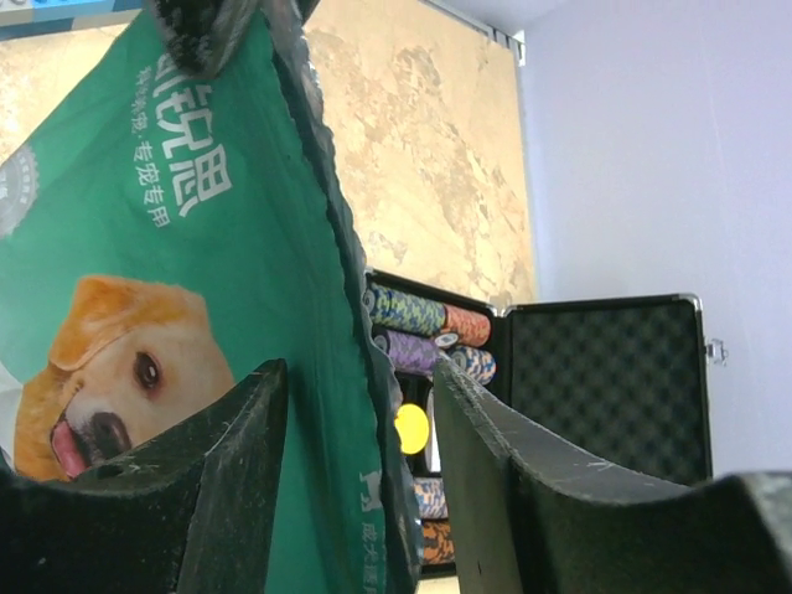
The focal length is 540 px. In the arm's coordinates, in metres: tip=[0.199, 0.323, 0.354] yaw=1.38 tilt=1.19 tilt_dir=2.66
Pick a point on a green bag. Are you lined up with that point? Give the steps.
Green bag: at (151, 251)
Going straight down, the gripper lands at: (97, 439)
Error right in the picture ~ -0.045 m (measured parallel to the ground, though from here the point appears right of the landing spot)
Error up in the picture ~ 0.050 m
Picture right, in the arm's axes = (cos(yaw), sin(yaw)) = (cos(1.38), sin(1.38)) = (0.190, 0.982)
Picture up, in the arm's axes = (-sin(yaw), cos(yaw)) = (-0.982, 0.190)
Move = error right * picture right + error up * picture up = -0.045 * (0.190, 0.982) + 0.050 * (-0.982, 0.190) = (-0.058, -0.035) m
Target = tip + move = (0.199, 0.323) + (-0.058, -0.035) = (0.141, 0.288) m
Length of the move = sqrt((-0.058)**2 + (-0.035)**2) = 0.068 m
Lined up (within 0.02 m)? 0.068 >= 0.02, so no
